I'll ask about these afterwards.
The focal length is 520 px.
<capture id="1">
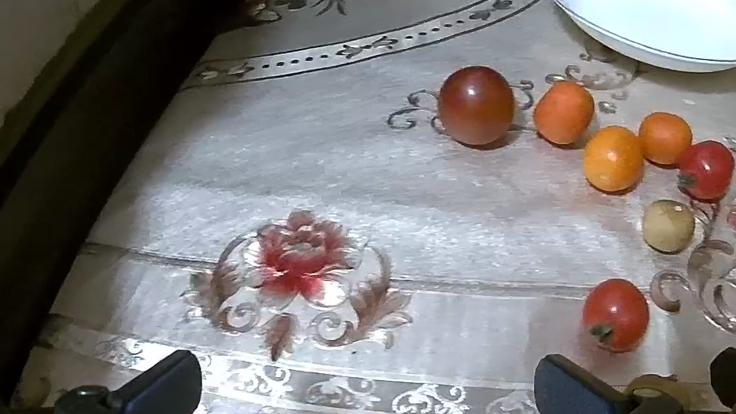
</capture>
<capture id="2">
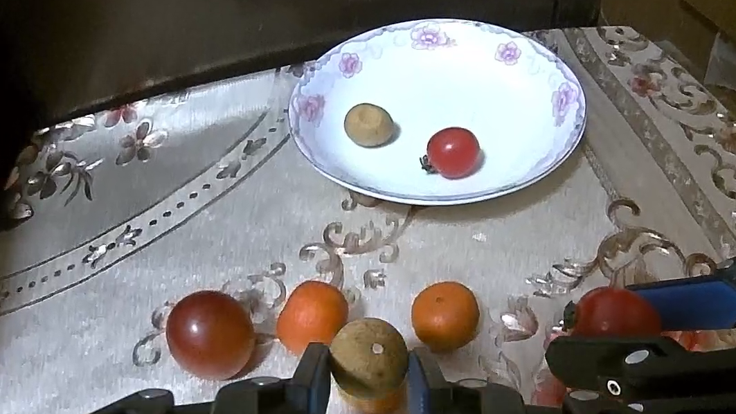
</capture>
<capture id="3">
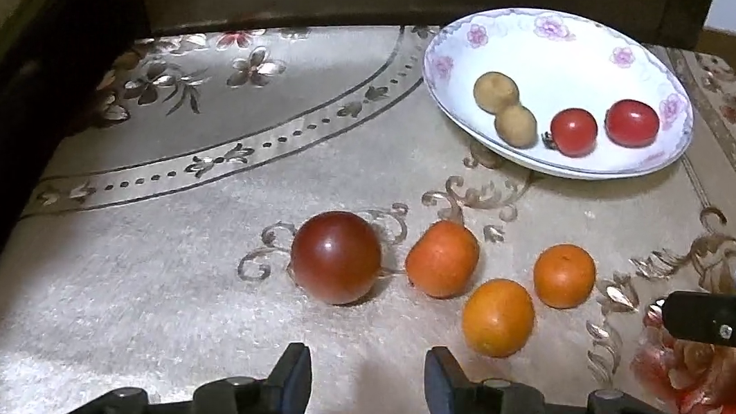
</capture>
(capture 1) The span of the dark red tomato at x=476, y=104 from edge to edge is 4 cm.
